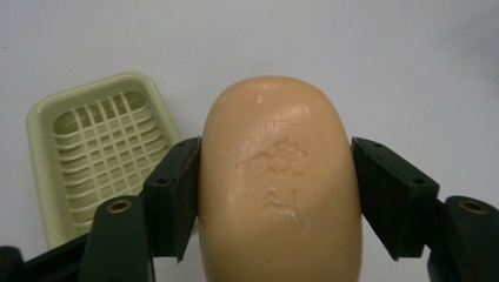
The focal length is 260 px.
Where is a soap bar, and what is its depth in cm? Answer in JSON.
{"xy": [279, 203], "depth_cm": 7.6}
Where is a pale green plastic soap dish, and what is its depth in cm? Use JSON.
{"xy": [102, 132], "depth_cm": 18.4}
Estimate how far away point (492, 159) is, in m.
0.213
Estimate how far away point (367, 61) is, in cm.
26.4
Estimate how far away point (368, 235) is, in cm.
17.4
